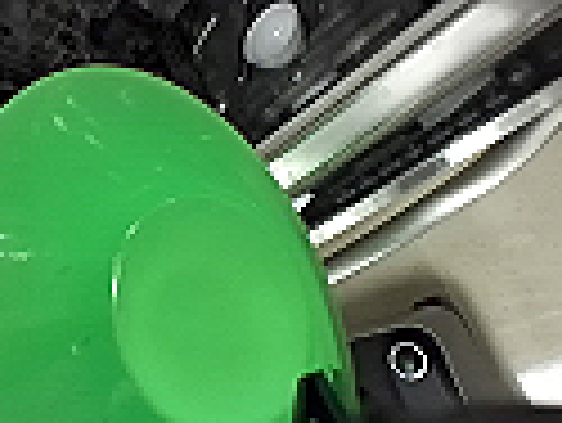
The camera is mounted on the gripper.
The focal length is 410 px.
camera depth of the green bowl near 137,254:
0.19m
pixel 15,146-pixel 186,101 closer to camera:
Pixel 186,101
camera range to pixel 213,258:
0.17m
pixel 155,389 camera range:
0.19m
larger camera distance pixel 191,348 or pixel 276,191:
Pixel 191,348
pixel 276,191 → the green bowl near 137,254 length:
0.11m
